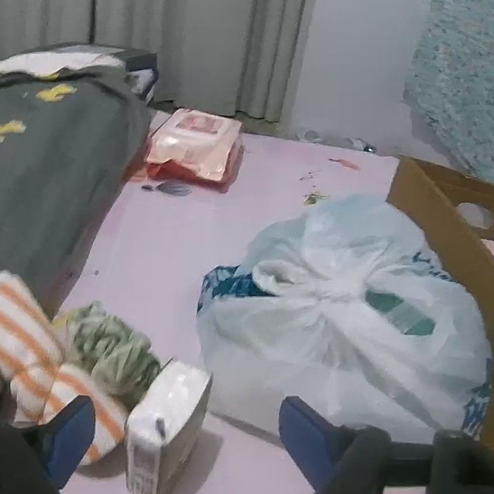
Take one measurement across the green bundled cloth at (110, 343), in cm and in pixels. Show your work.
Actual size ≈ 3.5 cm
Endpoints: (86, 372), (127, 324)
Apparent size = sqrt((127 - 86)^2 + (372 - 324)^2) = 63 px
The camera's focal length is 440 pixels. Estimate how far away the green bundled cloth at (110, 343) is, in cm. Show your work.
Depth = focal length * actual size / apparent size = 440 * 3.5 / 63 = 24.4 cm
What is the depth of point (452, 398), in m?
0.23
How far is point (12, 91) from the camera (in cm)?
61.0
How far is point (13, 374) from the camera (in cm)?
23.3
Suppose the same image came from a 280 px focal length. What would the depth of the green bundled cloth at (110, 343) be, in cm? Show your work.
Depth = focal length * actual size / apparent size = 280 * 3.5 / 63 = 15.6 cm
